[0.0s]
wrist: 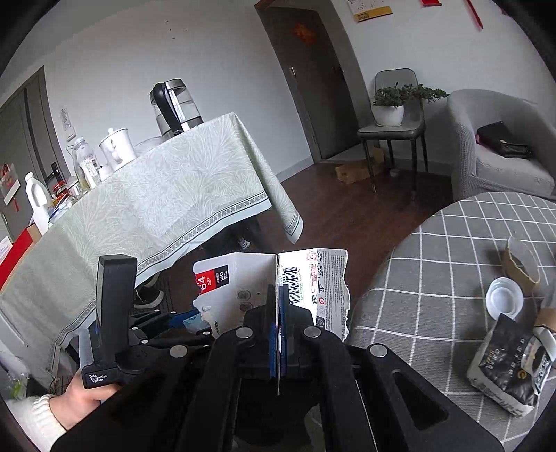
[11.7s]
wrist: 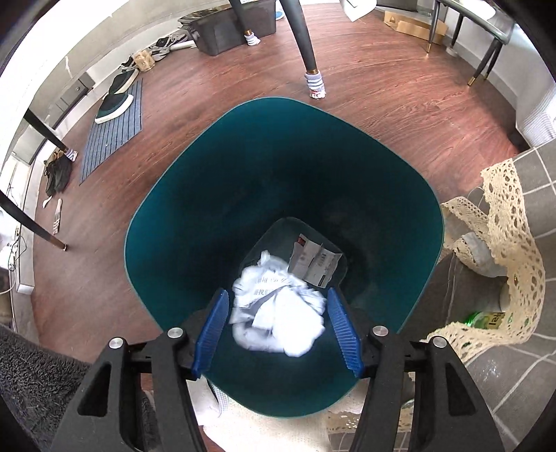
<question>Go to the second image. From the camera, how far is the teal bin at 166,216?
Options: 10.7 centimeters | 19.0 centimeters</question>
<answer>19.0 centimeters</answer>
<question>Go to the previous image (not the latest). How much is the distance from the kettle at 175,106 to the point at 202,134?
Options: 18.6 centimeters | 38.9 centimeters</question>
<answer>18.6 centimeters</answer>
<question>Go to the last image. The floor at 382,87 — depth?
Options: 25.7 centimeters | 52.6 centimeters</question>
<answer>52.6 centimeters</answer>
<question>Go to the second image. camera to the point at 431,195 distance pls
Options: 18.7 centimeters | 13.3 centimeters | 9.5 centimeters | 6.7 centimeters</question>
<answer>13.3 centimeters</answer>
